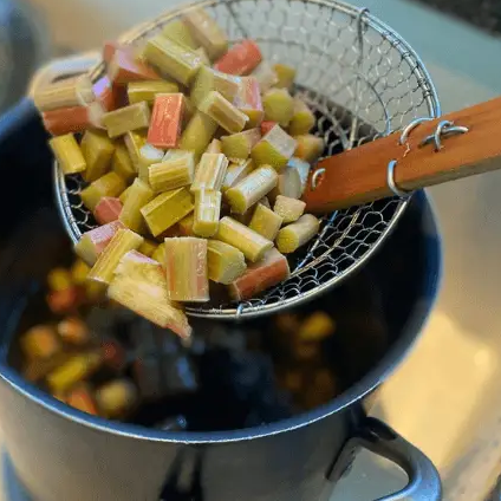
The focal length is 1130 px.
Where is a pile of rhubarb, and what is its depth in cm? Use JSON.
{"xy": [186, 168], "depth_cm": 48.5}
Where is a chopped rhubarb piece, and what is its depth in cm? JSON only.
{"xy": [167, 119], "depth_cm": 49.2}
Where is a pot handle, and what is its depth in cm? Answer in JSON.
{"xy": [63, 69], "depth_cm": 60.5}
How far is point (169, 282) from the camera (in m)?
0.468
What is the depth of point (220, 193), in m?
0.486
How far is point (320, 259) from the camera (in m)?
0.496
